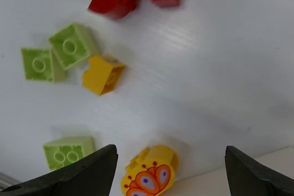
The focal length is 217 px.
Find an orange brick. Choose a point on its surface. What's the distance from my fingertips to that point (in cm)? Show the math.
Where the fingertips would meet: pixel (170, 149), depth: about 14.9 cm
Orange brick: pixel (103, 74), depth: about 19.1 cm
Forward = object depth - fingertip depth = 19.1 - 14.9 = 4.2 cm
Right of the fingertips: about -6.1 cm
Down from the fingertips: about -6.1 cm
Total distance = sqrt(forward^2 + right^2 + down^2) = sqrt(4.2^2 + (-6.1)^2 + (-6.1)^2) = 9.6 cm
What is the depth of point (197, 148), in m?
0.233
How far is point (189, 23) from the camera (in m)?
0.197
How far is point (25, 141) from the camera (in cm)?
25.8
